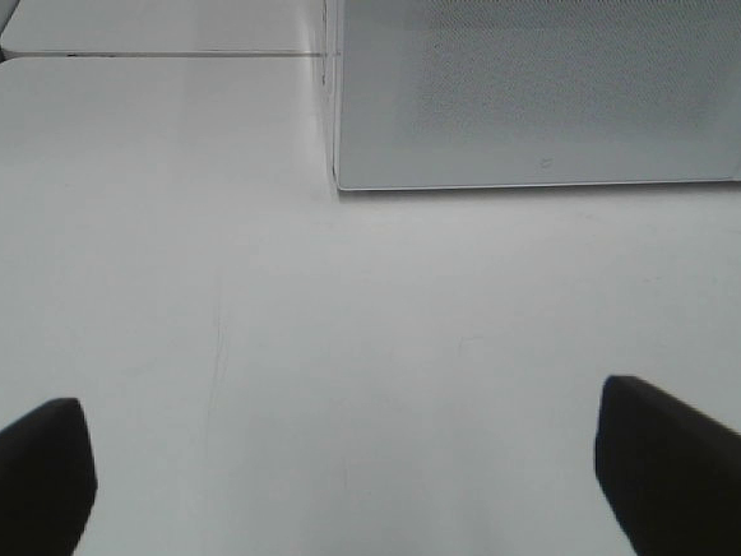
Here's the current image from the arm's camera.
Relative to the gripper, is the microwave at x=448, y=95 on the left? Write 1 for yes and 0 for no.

0

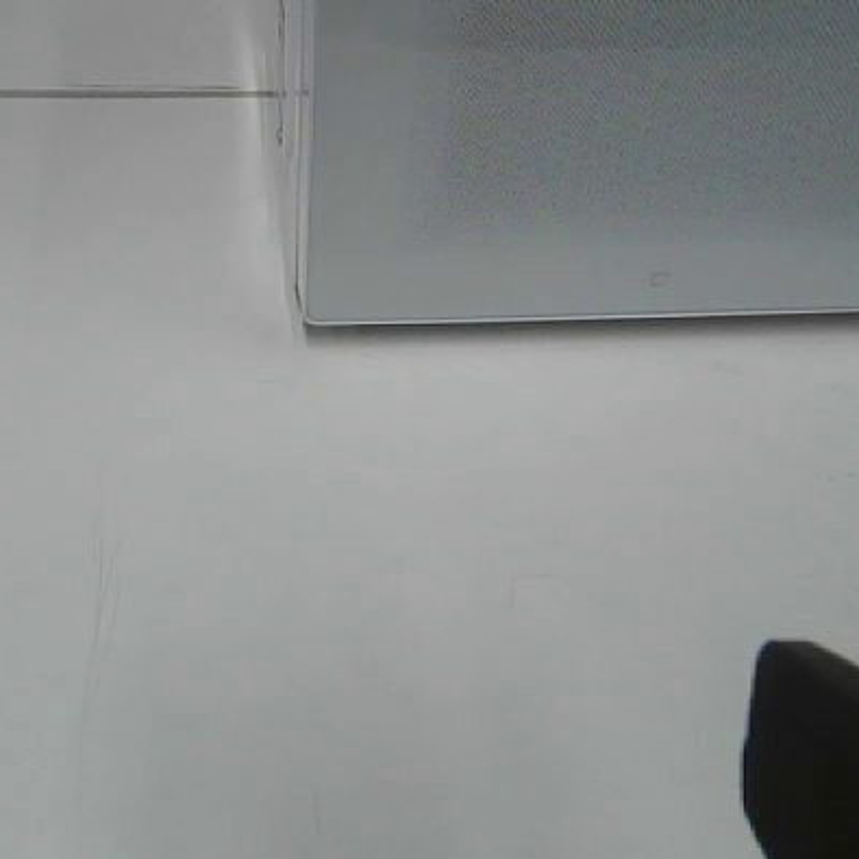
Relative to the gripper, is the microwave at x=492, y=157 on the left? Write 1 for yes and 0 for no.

0

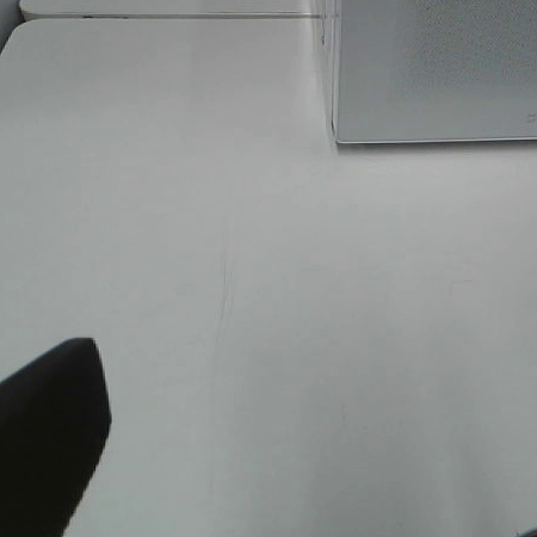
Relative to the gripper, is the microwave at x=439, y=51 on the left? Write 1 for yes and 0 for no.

0

